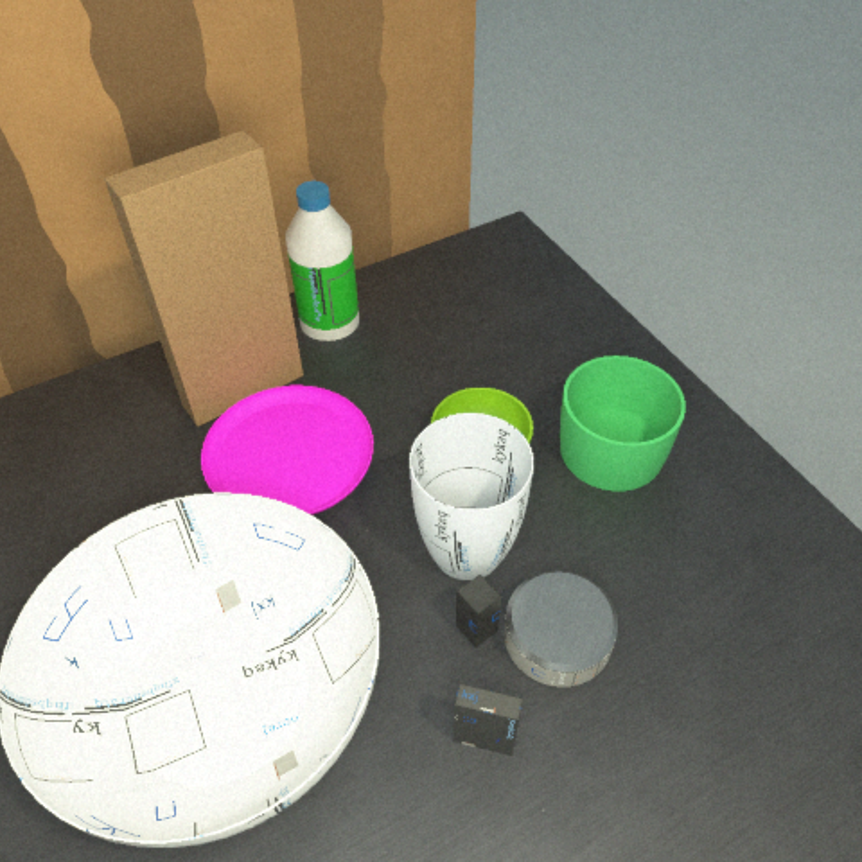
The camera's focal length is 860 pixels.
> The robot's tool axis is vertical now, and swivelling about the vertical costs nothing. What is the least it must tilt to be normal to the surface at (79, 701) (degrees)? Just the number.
42
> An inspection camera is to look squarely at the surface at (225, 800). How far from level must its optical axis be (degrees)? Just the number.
52
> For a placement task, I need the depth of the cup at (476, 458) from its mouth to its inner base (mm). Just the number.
120
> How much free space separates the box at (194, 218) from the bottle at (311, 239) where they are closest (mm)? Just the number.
36
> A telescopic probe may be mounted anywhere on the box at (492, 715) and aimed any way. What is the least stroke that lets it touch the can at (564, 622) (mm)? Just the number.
44
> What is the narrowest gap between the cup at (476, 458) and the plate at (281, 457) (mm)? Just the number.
76
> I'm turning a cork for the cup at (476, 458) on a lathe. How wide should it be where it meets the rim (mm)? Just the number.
89
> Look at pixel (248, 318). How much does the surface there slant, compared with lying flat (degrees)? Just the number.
90
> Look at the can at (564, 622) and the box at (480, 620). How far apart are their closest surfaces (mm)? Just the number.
5
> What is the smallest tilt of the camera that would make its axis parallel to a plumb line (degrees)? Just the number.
40
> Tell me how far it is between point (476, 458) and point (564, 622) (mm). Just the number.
147
